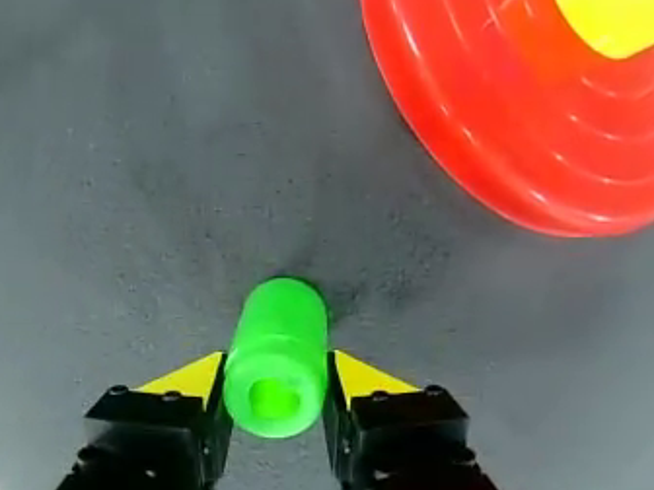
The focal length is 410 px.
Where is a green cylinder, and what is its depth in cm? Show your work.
Location: (279, 352)
Edges: (229, 356), (326, 359)
Size in pixels = √((326 − 229)² + (359 − 356)²) = 97 px
Real size ≈ 2.1 cm
Distance = focal length × real size / size in pixels = 410 × 2.1 / 97 = 8.9 cm
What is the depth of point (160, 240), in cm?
13.1
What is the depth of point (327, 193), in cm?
12.9
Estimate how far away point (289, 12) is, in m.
0.127
